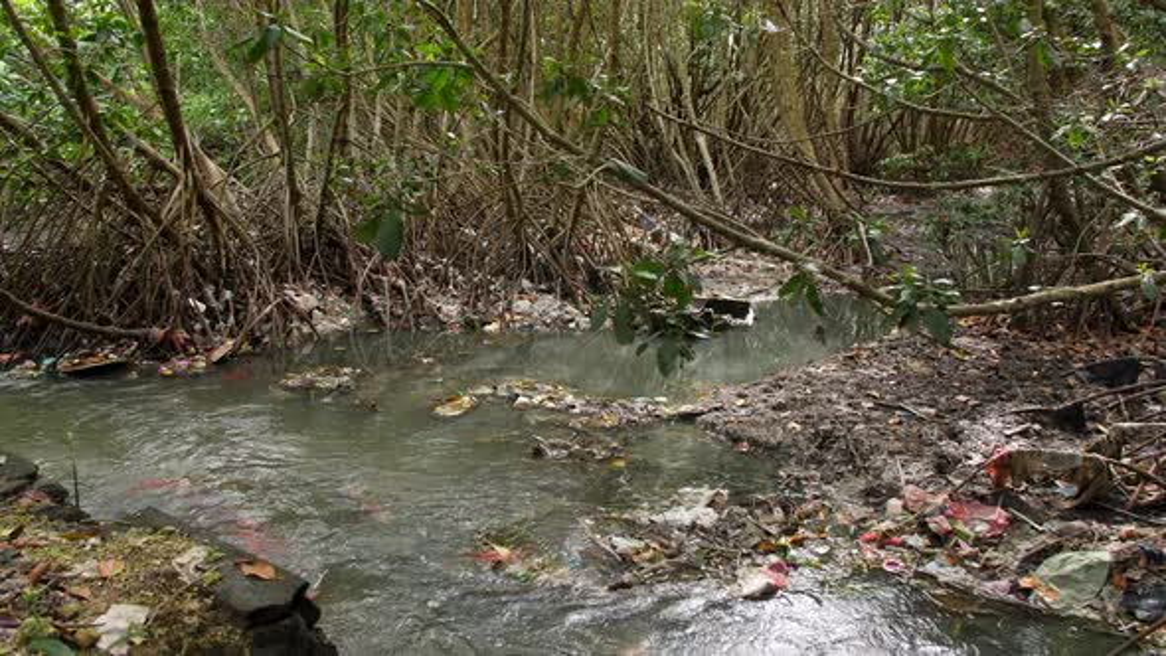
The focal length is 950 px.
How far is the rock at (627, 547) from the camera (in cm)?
297.5
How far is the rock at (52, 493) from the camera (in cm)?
279.3
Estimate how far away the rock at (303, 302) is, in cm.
607.8
